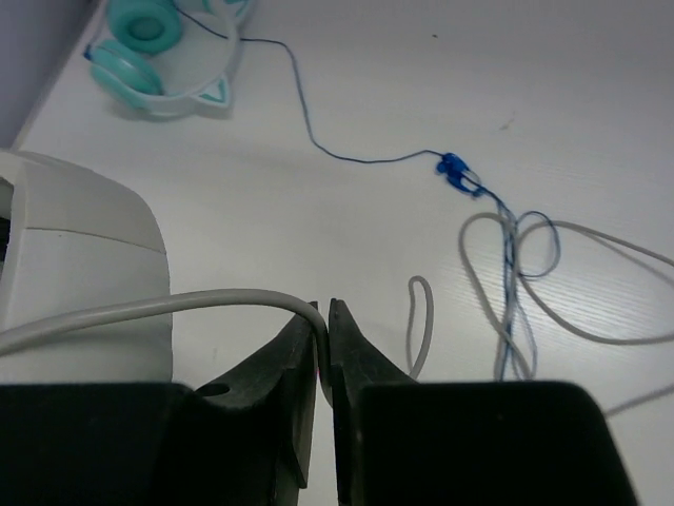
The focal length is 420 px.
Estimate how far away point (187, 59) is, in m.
0.561
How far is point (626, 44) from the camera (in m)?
0.421
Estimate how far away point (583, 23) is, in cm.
44.0
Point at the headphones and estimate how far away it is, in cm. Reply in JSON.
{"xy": [145, 26], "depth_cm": 54.5}
